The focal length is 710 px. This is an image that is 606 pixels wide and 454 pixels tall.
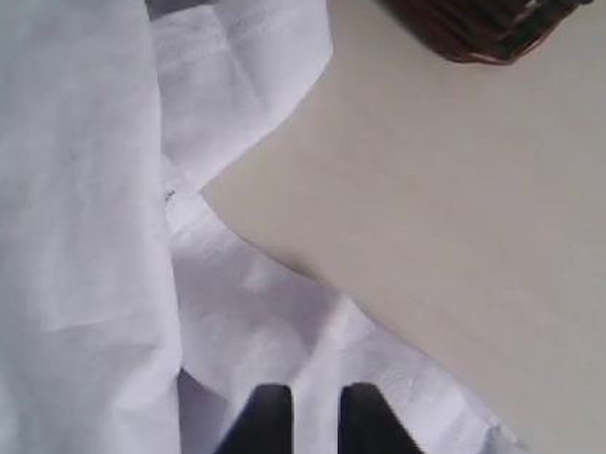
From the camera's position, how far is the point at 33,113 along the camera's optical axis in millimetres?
227

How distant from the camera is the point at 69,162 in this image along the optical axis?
227mm

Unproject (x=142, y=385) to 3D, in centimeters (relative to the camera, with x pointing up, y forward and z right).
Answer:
(-5.1, 22.7, -5.1)

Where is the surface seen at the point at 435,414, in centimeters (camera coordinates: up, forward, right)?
(-7.9, 29.9, 5.6)

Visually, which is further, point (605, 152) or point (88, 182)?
point (605, 152)

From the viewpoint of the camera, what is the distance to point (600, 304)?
307mm

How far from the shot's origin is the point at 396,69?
310 millimetres

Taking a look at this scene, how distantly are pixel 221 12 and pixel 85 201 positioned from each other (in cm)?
10.3

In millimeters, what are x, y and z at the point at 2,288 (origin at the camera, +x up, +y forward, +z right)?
(-20, 226, -95)

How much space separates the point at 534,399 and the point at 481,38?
0.501ft

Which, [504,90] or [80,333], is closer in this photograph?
[80,333]

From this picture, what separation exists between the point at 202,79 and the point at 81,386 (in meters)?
0.128

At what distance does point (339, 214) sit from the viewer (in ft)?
0.996

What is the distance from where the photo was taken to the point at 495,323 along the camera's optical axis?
0.997 feet

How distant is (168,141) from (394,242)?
0.103 metres

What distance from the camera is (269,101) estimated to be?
28.9 centimetres

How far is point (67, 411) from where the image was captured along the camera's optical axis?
0.732 ft

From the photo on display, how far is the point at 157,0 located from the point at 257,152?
0.073 m

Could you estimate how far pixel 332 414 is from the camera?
29.0 cm

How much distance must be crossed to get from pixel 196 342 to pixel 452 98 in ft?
0.494

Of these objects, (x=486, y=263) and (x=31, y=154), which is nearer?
(x=31, y=154)
